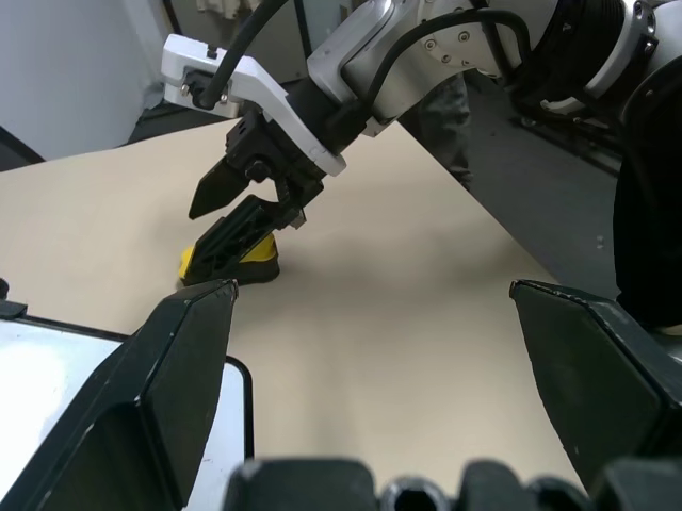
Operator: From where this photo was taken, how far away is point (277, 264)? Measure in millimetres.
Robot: Approximately 326 millimeters.
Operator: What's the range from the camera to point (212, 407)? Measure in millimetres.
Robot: 85 millimeters, roughly.
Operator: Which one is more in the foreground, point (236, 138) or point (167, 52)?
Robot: Point (167, 52), by the look of it.
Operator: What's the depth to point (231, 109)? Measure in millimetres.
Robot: It's about 236 millimeters away.
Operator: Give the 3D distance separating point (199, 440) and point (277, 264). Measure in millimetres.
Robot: About 252 millimeters, straight-line.
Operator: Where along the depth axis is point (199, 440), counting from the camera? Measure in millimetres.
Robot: I'd say 76 millimeters.
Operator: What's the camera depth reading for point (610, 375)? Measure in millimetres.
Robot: Looks like 67 millimeters.
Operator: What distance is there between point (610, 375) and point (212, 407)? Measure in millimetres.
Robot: Somewhere around 73 millimeters.
